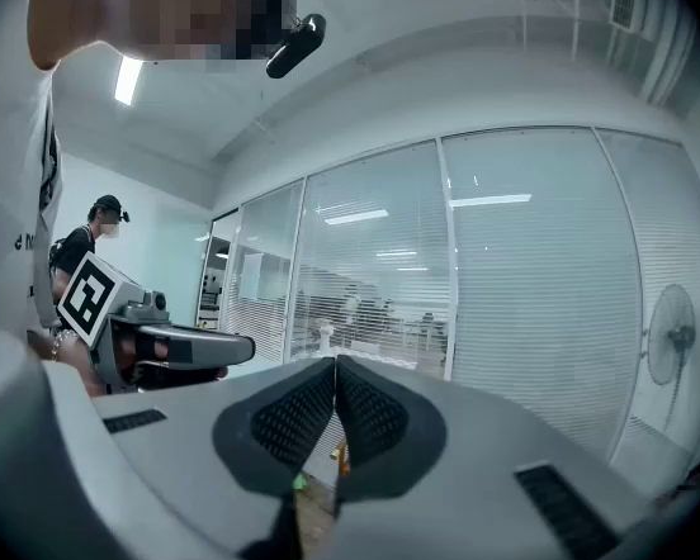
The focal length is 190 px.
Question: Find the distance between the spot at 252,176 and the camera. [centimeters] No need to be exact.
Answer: Roughly 189 cm from the viewpoint.

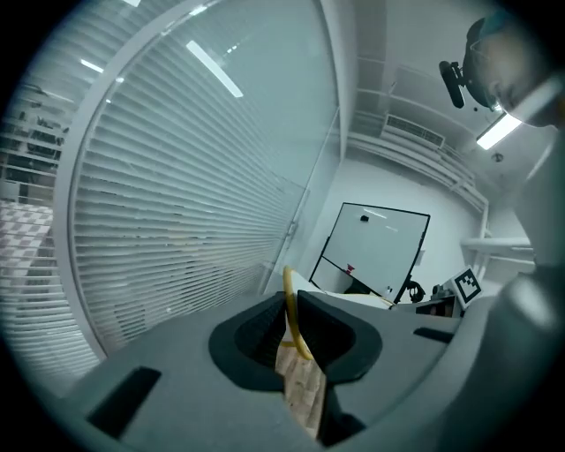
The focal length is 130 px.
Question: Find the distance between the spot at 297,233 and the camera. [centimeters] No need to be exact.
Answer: Roughly 132 cm from the viewpoint.

